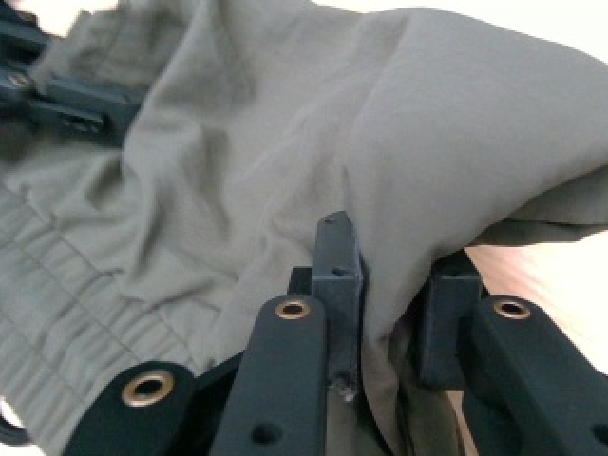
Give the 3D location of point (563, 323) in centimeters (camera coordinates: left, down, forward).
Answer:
(-9.3, 3.5, 14.0)

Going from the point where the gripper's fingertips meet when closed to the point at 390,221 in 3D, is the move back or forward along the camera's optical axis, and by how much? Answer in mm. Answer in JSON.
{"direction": "back", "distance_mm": 24}

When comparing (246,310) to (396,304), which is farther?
(246,310)

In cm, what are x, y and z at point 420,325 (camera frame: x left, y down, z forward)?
(-2.4, 2.0, 8.4)

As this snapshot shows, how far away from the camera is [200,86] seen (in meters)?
0.180

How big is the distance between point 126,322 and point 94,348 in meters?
0.014

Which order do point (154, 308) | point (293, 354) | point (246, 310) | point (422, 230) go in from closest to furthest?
point (293, 354) < point (422, 230) < point (246, 310) < point (154, 308)

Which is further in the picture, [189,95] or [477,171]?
[189,95]

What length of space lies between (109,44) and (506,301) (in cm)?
18.1

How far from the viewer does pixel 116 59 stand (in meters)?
0.180

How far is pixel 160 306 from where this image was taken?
162mm

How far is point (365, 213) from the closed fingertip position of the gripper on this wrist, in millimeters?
22

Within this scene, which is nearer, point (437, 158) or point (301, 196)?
point (437, 158)

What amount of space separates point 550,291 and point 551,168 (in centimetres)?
9.0

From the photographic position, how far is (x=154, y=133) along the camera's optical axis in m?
0.178

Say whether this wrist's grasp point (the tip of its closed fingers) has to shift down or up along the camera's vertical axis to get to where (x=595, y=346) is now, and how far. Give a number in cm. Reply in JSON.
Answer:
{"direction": "down", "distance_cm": 3.5}

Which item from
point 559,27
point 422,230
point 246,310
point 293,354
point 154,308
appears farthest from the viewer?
point 559,27

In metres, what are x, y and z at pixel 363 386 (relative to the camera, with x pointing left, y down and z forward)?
(-0.013, 0.034, 0.086)

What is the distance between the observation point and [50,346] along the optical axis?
0.166m

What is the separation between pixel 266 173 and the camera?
164mm

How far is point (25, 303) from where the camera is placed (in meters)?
0.175

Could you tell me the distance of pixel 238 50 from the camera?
0.582ft

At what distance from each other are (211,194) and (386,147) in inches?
3.97

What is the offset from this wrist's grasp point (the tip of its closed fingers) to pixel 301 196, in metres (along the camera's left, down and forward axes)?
(0.019, -0.017, 0.031)

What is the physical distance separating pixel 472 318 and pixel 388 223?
26 mm

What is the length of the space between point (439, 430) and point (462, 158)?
0.059 meters

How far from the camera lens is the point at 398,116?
9.1cm
